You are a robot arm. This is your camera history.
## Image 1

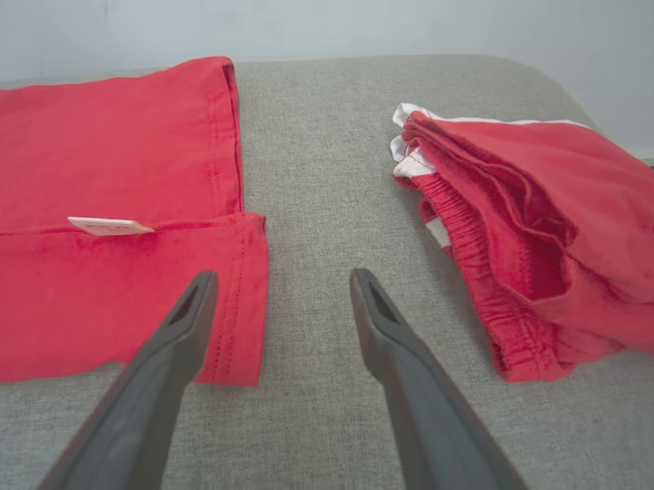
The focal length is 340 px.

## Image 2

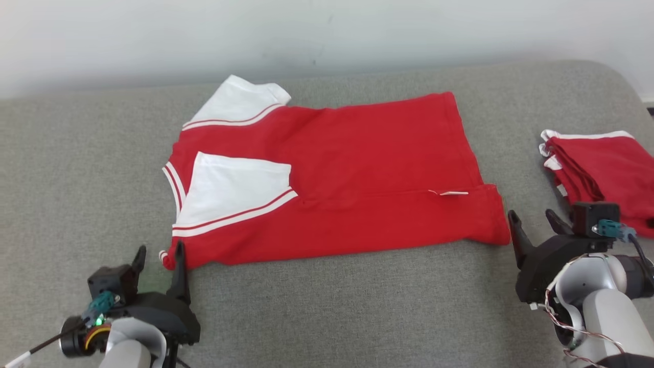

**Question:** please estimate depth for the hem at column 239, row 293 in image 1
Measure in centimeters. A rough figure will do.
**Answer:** 15

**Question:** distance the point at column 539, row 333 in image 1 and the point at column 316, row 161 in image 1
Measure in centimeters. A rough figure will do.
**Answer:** 15

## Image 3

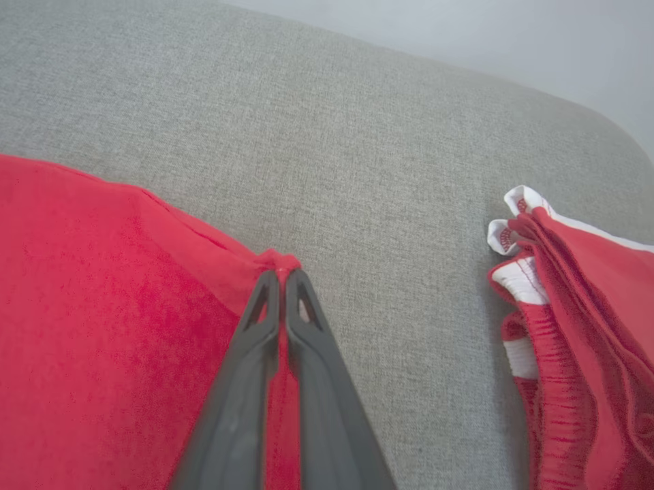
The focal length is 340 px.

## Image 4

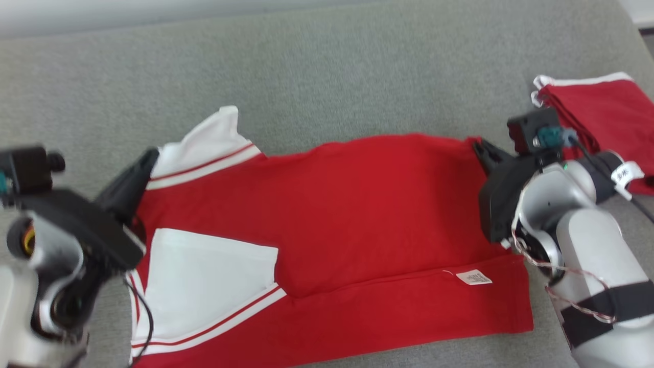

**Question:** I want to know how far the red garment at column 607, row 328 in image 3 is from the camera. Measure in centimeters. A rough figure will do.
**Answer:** 13

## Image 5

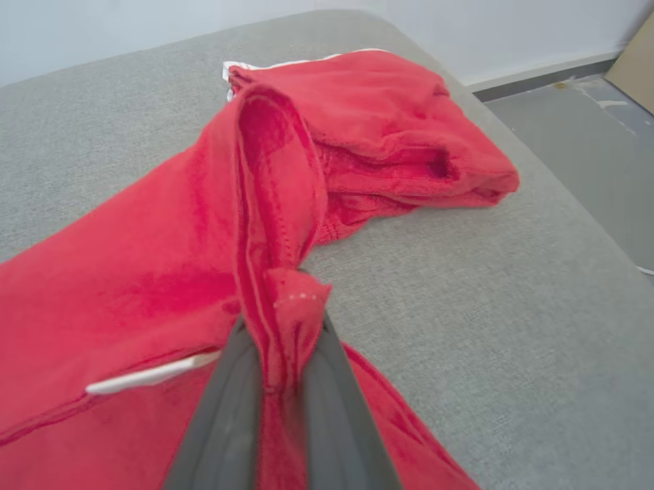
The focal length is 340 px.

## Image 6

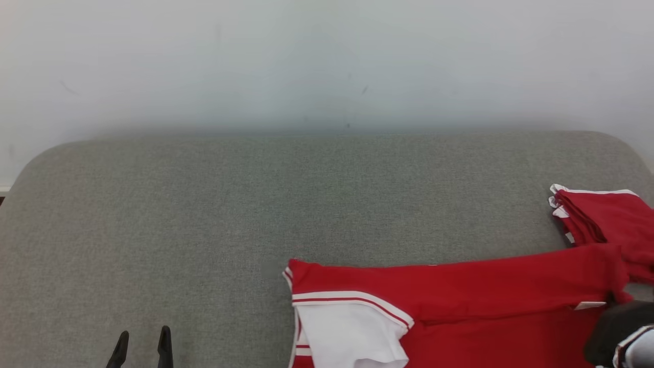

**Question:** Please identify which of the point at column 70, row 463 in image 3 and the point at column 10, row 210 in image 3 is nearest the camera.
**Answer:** point at column 70, row 463 in image 3

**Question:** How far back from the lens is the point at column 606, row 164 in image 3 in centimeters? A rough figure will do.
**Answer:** 28

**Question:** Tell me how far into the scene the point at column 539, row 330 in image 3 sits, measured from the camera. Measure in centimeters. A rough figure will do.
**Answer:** 14

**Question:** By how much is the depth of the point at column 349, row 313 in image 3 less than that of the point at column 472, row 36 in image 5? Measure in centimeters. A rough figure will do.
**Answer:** 51

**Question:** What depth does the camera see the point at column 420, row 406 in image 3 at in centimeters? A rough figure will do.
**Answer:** 15

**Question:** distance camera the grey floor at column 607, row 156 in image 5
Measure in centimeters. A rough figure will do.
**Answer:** 74

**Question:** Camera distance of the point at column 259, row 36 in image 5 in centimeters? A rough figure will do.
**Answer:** 34

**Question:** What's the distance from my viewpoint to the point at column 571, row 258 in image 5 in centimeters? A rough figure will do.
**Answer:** 22

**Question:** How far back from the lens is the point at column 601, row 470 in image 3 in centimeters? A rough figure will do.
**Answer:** 11

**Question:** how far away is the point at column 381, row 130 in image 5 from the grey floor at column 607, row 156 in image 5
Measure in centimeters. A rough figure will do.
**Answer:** 79

